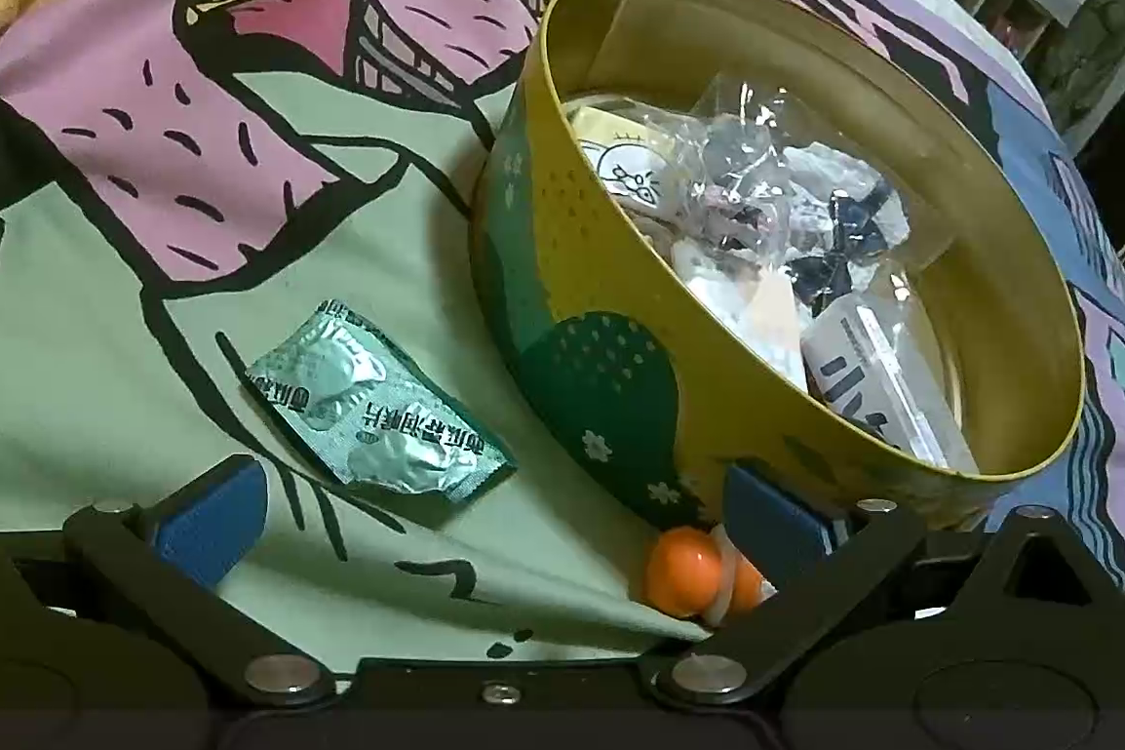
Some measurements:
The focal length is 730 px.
Would taping a card over the right half of the image leave the green foil packet @ (x=344, y=387) mostly uncovered?
Answer: Yes.
Is the claim 'the green foil packet @ (x=344, y=387) is not on the right side of the photo' correct?
Answer: Yes.
